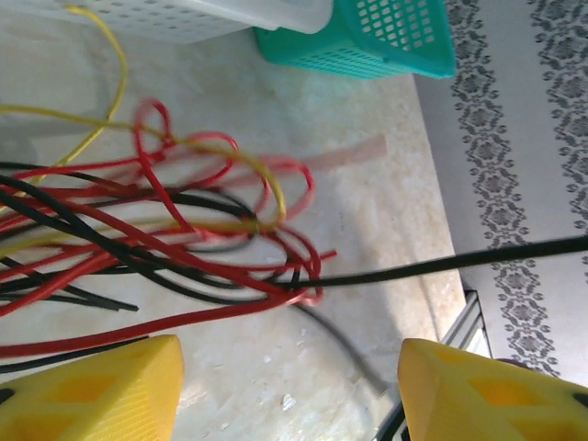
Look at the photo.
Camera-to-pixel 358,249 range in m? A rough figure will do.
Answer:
About 0.40 m.
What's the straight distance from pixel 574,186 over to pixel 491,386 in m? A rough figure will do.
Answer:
That's roughly 0.65 m.
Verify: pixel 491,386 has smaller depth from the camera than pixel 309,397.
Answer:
yes
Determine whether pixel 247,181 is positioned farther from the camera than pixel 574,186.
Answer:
no
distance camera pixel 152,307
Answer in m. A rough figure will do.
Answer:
The camera is 0.22 m from pixel 152,307.
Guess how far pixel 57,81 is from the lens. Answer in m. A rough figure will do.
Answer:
Roughly 0.20 m.
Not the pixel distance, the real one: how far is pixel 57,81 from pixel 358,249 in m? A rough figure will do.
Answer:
About 0.31 m.
